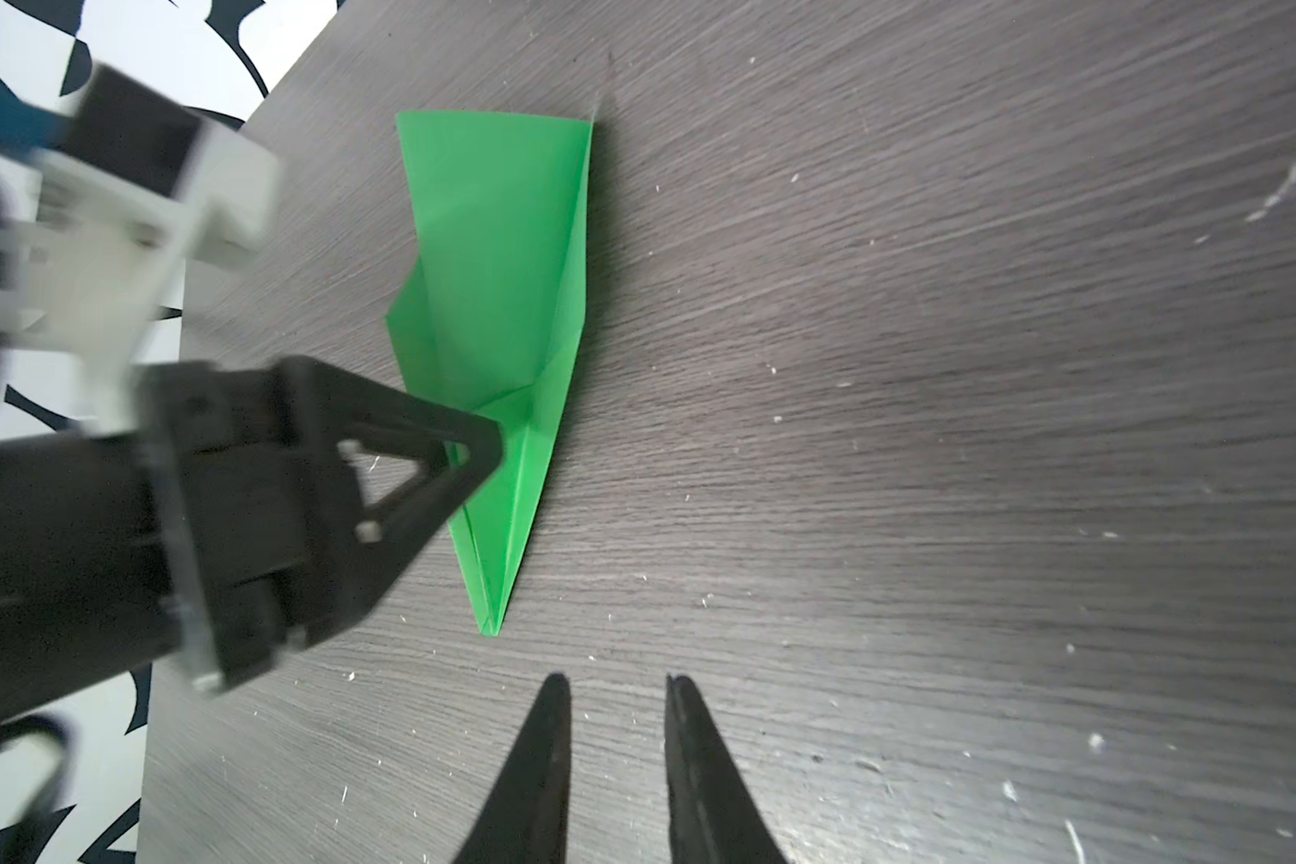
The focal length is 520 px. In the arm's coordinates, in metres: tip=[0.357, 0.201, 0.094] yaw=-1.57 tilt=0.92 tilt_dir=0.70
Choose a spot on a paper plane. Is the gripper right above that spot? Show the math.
Paper plane: pixel (504, 293)
Going straight down, the gripper lands at: (787, 623)
Error right in the image ~ -0.098 m
Error up in the image ~ 0.111 m
Image right, in the arm's axes = (cos(yaw), sin(yaw)) = (cos(-1.57), sin(-1.57)) = (0.001, -1.000)
Image up, in the arm's axes = (-sin(yaw), cos(yaw)) = (1.000, 0.001)
Move = error right * image right + error up * image up = -0.098 * (0.001, -1.000) + 0.111 * (1.000, 0.001) = (0.111, 0.098) m
Goal = tip + move = (0.357, 0.201) + (0.111, 0.098) = (0.468, 0.299) m
Length of the move = sqrt(0.111**2 + 0.098**2) = 0.148 m
Lined up (within 0.02 m)? 0.148 >= 0.02, so no
